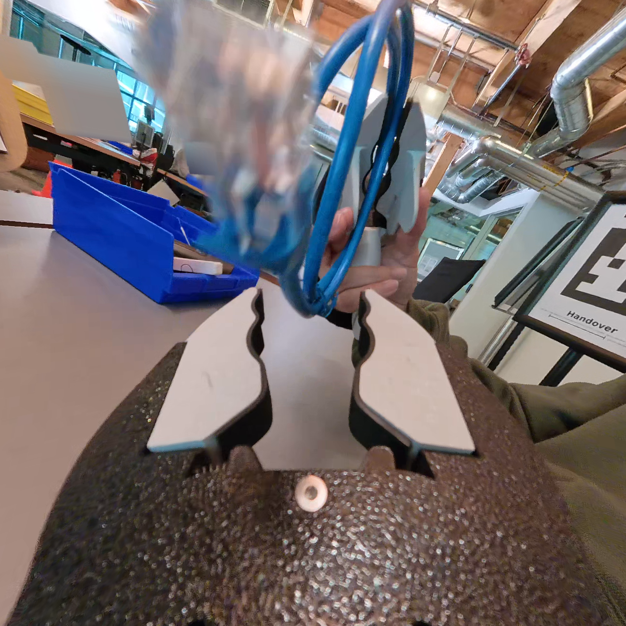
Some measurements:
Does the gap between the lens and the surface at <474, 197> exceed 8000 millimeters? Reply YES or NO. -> NO
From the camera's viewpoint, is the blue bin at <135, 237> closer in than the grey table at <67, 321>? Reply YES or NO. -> NO
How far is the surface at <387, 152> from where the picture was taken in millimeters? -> 161
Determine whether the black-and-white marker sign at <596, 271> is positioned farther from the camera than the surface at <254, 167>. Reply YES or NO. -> YES
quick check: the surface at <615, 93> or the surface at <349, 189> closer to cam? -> surface at <349, 189>
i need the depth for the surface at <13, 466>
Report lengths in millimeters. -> 144
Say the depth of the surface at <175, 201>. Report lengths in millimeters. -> 3217
